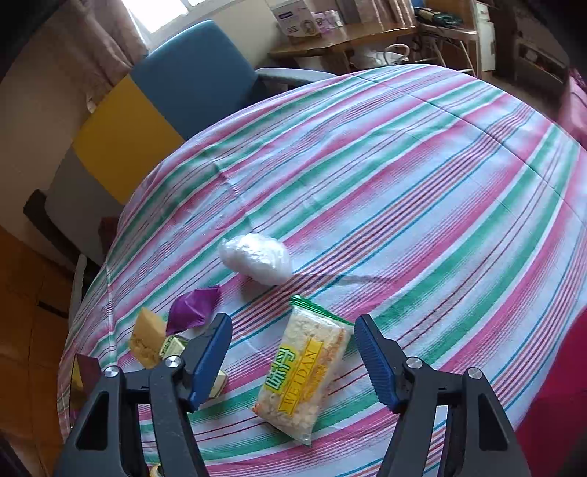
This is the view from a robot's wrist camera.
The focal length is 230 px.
What is the depth value of the point at column 153, row 351? (in cm)
=> Roughly 20.5 cm.
Depth of the point at column 178, row 126 from the viewer? (in cm)
=> Roughly 66.3 cm.
Say how far the point at column 402, row 181 is from the point at column 327, row 266. (in cm)
=> Roughly 12.3 cm.
Tell me the distance from the camera to the point at column 321, row 216. (in cm)
=> Roughly 23.1 cm.
